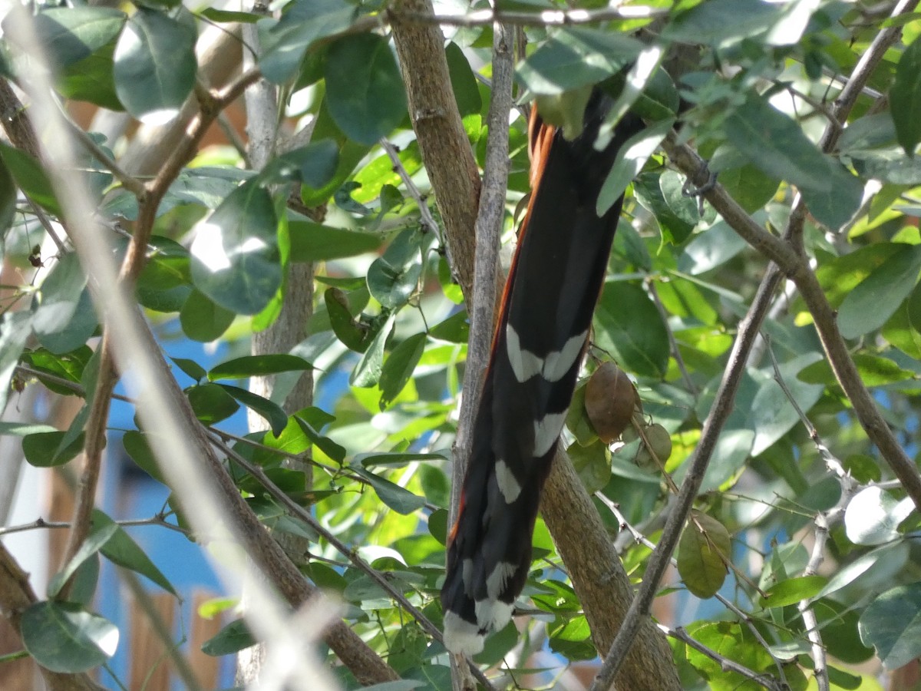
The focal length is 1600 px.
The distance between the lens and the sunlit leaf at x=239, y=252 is 56.9 centimetres.
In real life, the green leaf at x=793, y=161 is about 5.5 centimetres long.
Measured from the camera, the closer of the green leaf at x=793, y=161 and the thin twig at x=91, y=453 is the green leaf.
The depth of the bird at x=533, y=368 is 78.2 centimetres.
